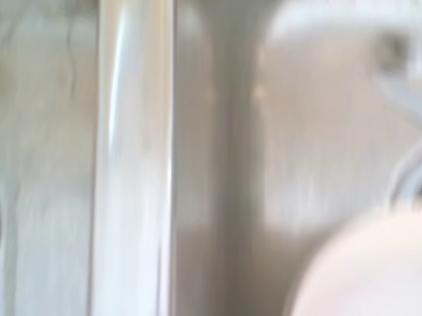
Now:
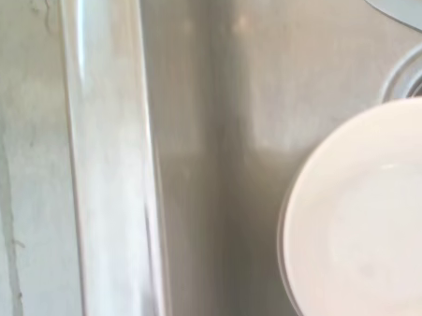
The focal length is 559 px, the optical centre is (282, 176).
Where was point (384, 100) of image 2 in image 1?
[393, 192]
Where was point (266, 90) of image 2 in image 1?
[278, 171]
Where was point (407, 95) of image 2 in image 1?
[415, 186]
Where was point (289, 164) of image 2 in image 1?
[296, 245]
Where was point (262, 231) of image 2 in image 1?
[264, 312]
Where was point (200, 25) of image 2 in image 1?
[220, 106]
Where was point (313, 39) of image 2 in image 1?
[328, 126]
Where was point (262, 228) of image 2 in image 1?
[264, 309]
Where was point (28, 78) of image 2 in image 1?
[48, 144]
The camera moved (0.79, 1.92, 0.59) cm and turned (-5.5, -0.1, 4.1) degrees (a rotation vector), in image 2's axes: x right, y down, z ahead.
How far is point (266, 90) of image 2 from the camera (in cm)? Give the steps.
In image 1: (278, 171)
Lens distortion: small
Without the rotation = (278, 171) rotated by (5.5, 0.1, -4.1) degrees = (277, 117)
Parallax in y = 117 - 90 = 27 px
Pixels from centre = 117 - 176 = -59 px
Depth = (focal length * move down - pixels from centre * move ahead) / parallax = (559 * 1.92 - (-59) * 0.59) / 27 = (1073.28 - (-34.81)) / 27 = 1108.09 / 27 = 41.0 cm
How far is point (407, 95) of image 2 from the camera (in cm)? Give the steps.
In image 1: (415, 186)
Lens distortion: small
Without the rotation = (415, 186) rotated by (5.5, 0.1, -4.1) degrees = (415, 123)
Parallax in y = 123 - 95 = 28 px
Pixels from centre = 123 - 176 = -53 px
Depth = (focal length * move down - pixels from centre * move ahead) / parallax = (559 * 1.92 - (-53) * 0.59) / 28 = (1073.28 - (-31.27)) / 28 = 1104.55 / 28 = 39.4 cm
